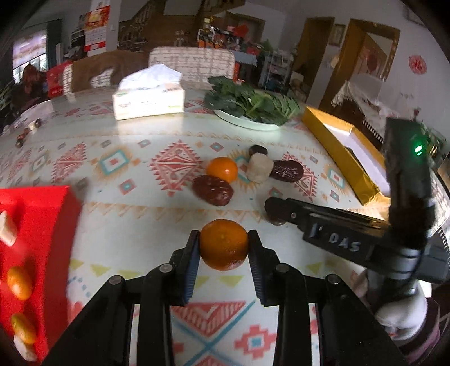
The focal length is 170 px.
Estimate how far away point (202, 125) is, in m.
0.30
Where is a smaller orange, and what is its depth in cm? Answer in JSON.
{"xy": [224, 168], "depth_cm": 18.8}
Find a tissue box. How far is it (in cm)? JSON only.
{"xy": [166, 98], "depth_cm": 28.0}
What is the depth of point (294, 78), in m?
2.85
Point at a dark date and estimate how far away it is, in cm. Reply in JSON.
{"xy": [213, 189], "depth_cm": 17.3}
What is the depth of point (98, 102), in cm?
33.7
